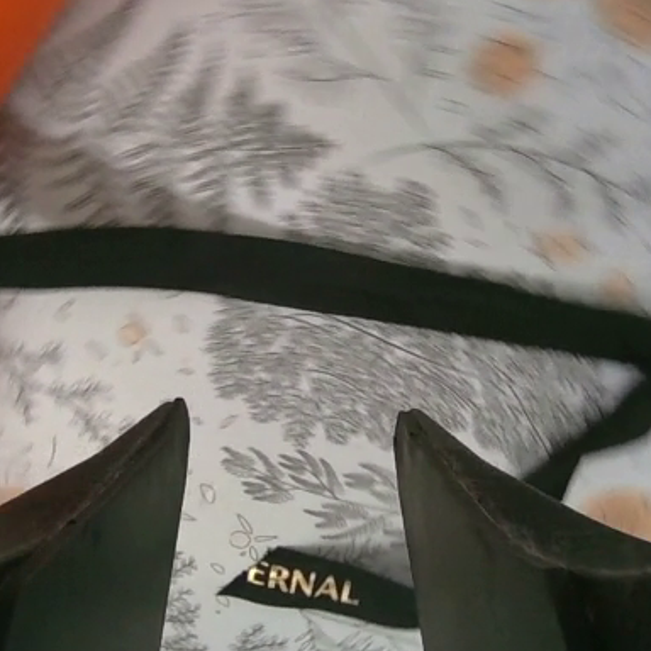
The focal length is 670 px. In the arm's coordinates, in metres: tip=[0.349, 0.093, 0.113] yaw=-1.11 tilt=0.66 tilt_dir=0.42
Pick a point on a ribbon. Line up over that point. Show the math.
Ribbon: pixel (312, 270)
Where the gripper would land: (287, 328)
Error right in the picture ~ 0.010 m
Error up in the picture ~ 0.022 m
Picture right, in the arm's axes = (cos(yaw), sin(yaw)) = (cos(-1.11), sin(-1.11)) = (0.445, -0.896)
Picture up, in the arm's axes = (-sin(yaw), cos(yaw)) = (0.896, 0.445)
Move = error right * picture right + error up * picture up = 0.010 * (0.445, -0.896) + 0.022 * (0.896, 0.445) = (0.024, 0.001) m
Goal = tip + move = (0.349, 0.093) + (0.024, 0.001) = (0.373, 0.094) m
Length of the move = sqrt(0.024**2 + 0.001**2) = 0.024 m
Already lined up (within 0.02 m)? 0.024 >= 0.02, so no
